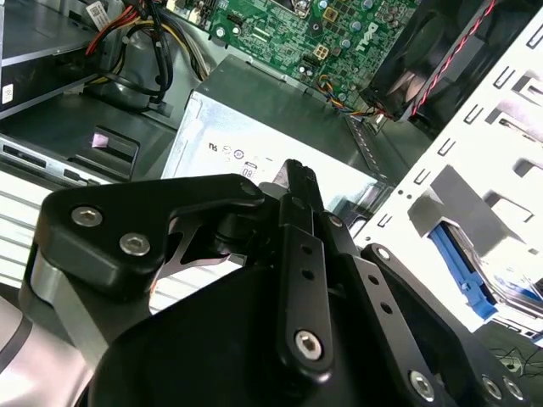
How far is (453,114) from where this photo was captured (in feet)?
0.609

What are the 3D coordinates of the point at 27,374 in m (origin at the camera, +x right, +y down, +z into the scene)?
(-0.272, 0.193, 0.371)

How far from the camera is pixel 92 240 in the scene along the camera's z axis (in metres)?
0.068

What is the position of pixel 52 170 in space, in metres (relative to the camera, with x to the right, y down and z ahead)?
(-0.143, -0.021, 0.218)

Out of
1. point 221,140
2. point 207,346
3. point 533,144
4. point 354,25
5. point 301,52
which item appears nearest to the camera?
point 207,346

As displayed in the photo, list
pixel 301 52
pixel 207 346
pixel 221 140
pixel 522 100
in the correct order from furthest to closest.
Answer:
pixel 522 100
pixel 301 52
pixel 221 140
pixel 207 346

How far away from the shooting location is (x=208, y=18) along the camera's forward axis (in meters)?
0.297

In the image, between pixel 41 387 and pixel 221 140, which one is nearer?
pixel 221 140

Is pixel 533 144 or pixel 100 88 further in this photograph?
pixel 533 144

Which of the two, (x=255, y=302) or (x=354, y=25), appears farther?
(x=354, y=25)

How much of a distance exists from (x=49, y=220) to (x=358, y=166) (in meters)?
0.193

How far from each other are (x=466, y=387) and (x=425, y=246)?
410 millimetres

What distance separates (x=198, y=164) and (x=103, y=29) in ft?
0.489

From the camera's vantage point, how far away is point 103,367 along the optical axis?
5.3 centimetres

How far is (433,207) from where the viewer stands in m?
0.392

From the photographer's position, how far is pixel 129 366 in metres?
0.054

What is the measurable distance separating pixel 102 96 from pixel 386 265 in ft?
1.117

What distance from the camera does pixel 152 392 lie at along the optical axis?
0.052m

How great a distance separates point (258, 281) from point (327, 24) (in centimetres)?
28.3

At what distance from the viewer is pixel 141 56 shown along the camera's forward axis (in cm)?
32.7

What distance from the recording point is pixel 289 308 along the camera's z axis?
2.70 inches

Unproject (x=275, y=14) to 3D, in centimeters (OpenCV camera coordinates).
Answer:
(0.4, -16.6, 29.6)

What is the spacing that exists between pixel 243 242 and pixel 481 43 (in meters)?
0.170
